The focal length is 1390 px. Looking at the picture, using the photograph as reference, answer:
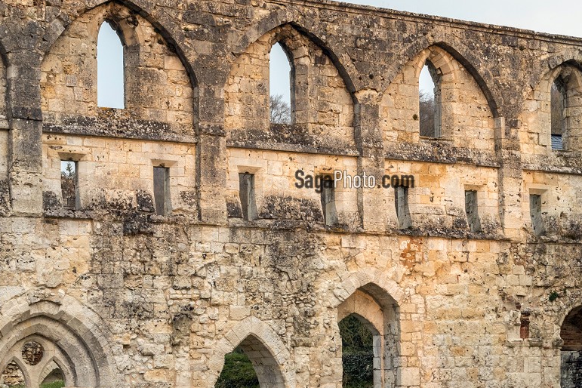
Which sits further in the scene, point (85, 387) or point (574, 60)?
point (574, 60)

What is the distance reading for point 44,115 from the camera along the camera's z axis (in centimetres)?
2012

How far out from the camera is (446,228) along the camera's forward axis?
2332cm

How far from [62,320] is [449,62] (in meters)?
8.26

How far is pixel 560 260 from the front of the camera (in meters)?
24.5

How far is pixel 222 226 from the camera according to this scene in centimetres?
2121

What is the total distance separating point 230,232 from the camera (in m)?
21.3

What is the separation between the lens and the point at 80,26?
68.0 feet

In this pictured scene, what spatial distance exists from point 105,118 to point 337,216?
13.9ft

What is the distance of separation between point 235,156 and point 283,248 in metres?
1.62

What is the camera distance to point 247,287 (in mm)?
21331

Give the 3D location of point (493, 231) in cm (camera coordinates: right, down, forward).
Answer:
(348, 64, 2378)

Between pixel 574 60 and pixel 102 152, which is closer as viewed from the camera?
pixel 102 152

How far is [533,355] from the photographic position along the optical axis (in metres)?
23.9

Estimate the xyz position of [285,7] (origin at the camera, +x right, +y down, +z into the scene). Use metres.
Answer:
(-0.08, -2.98, 22.24)

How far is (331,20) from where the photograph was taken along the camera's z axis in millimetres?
22719

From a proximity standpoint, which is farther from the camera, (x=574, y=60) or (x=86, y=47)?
(x=574, y=60)

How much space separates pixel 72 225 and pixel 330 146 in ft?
15.2

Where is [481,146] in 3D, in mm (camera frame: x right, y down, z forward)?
(3308, -821, 24072)

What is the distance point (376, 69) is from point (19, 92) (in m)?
6.16

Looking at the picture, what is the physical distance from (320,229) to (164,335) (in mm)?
3141
